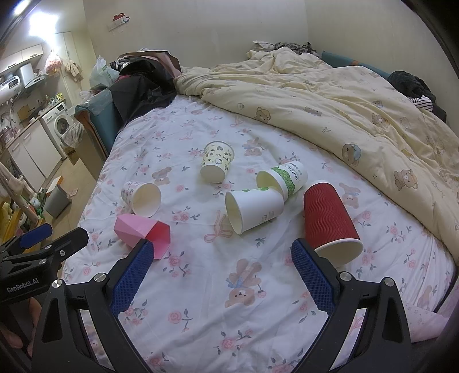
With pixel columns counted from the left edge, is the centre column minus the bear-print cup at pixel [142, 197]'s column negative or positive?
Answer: positive
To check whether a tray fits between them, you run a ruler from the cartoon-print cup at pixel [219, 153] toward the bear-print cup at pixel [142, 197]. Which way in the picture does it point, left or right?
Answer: left
